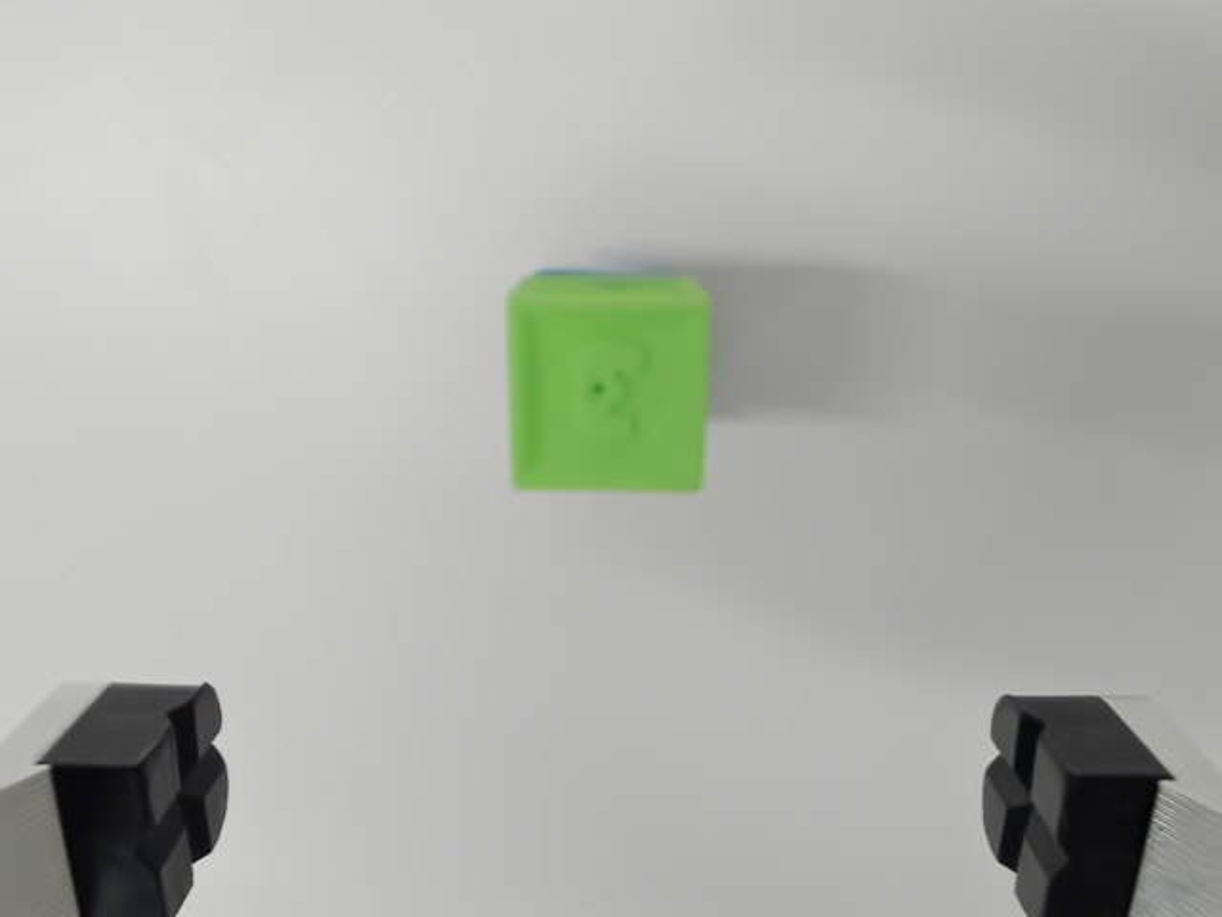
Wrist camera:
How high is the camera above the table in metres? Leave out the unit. 0.361
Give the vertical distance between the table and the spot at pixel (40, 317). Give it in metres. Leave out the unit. 0.000
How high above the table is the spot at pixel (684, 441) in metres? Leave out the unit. 0.102
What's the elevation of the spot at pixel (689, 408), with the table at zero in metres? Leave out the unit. 0.102
